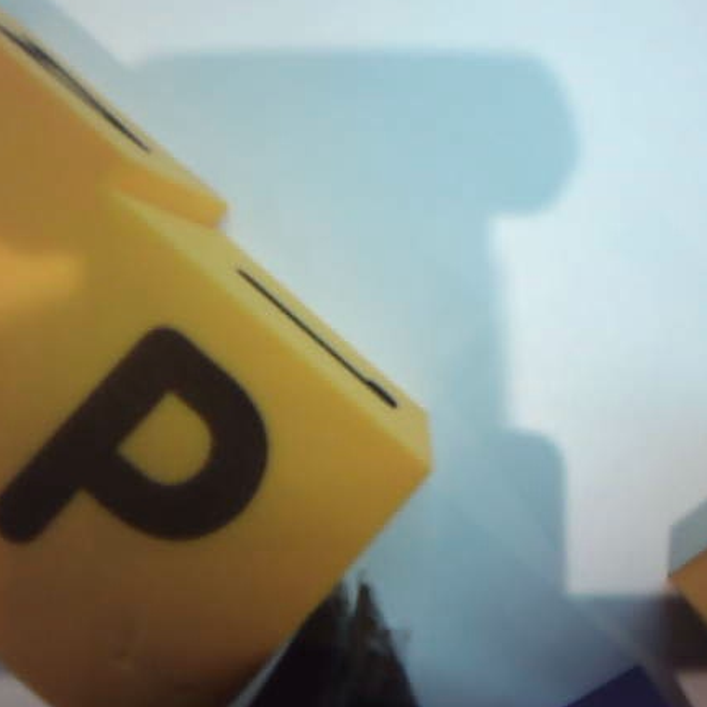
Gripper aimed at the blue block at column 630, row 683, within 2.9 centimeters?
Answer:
nope
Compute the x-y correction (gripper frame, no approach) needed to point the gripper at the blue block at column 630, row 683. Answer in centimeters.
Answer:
right: 4.6 / down: 4.3
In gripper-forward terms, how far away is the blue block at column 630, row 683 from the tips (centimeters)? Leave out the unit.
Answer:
1.7
